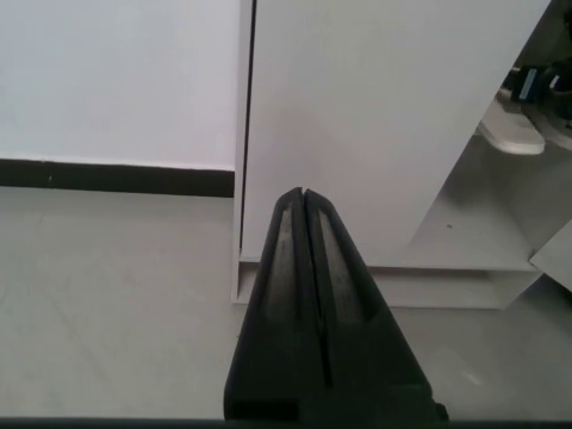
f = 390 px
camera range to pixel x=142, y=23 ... 601mm
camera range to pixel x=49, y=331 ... 619mm
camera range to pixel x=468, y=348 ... 721mm
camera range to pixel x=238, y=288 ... 688mm
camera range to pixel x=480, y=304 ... 772mm
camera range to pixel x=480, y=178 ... 778mm
